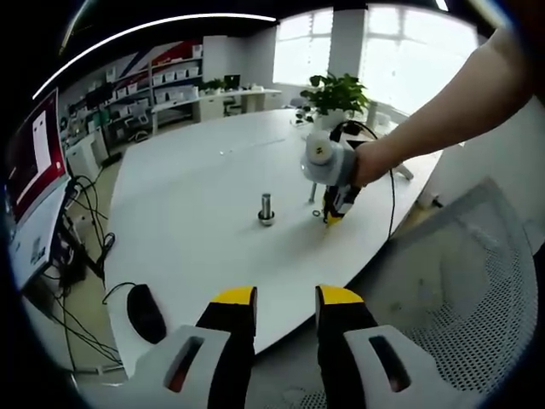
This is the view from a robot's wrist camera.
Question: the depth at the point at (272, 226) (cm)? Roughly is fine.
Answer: 37

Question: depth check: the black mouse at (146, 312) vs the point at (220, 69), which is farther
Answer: point at (220, 69)

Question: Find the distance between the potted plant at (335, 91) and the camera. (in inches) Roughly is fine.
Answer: 34

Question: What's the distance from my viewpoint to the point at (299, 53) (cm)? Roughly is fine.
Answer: 270

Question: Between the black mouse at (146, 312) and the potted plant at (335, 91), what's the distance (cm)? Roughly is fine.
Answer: 118

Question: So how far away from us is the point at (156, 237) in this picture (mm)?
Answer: 324

